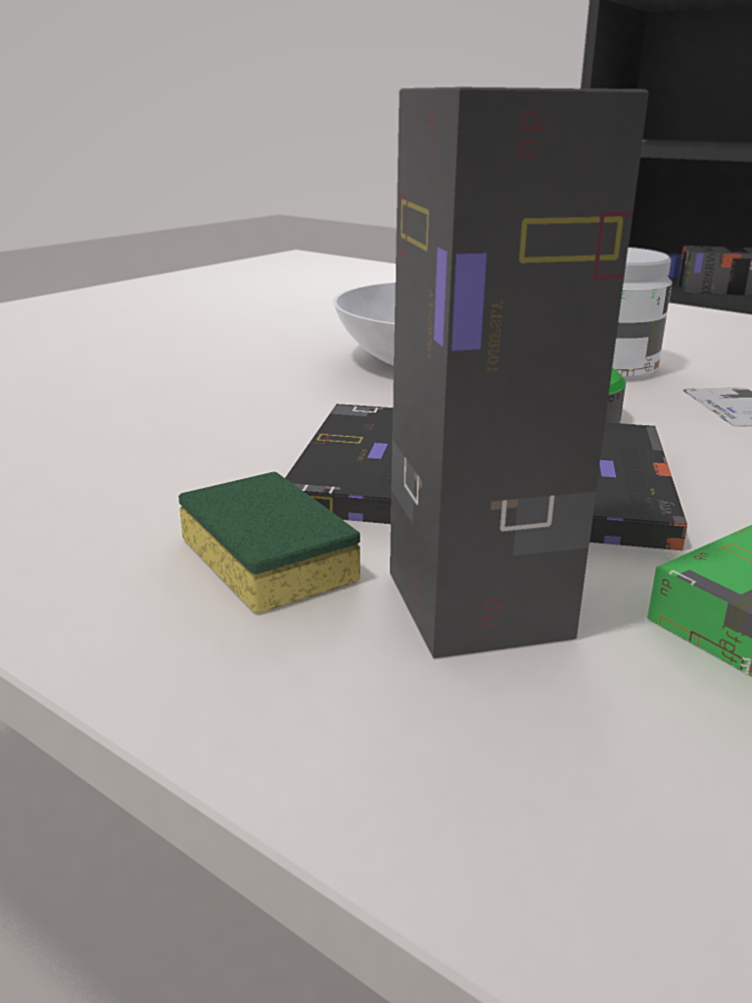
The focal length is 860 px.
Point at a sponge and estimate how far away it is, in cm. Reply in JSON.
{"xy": [269, 540], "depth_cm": 39.1}
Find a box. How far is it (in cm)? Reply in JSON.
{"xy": [504, 352], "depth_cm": 30.4}
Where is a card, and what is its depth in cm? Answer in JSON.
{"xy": [727, 403], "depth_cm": 65.6}
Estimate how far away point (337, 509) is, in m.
0.47
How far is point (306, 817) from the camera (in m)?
0.28
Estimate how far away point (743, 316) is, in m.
0.92
